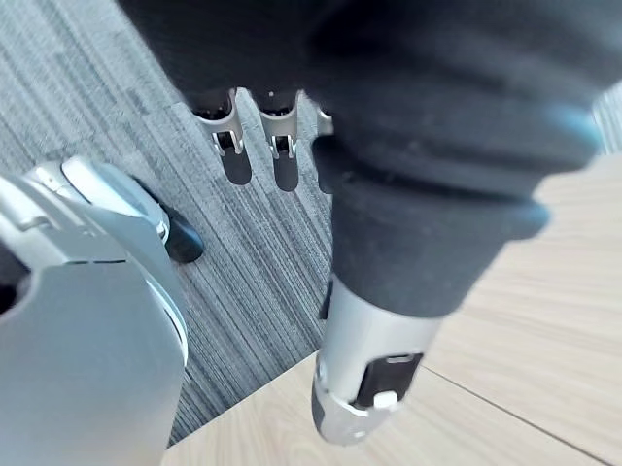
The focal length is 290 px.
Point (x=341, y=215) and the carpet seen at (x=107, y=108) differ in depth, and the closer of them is point (x=341, y=215).
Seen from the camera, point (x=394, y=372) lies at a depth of 6.5 centimetres.
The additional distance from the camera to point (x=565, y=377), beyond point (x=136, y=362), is 15.7 centimetres.
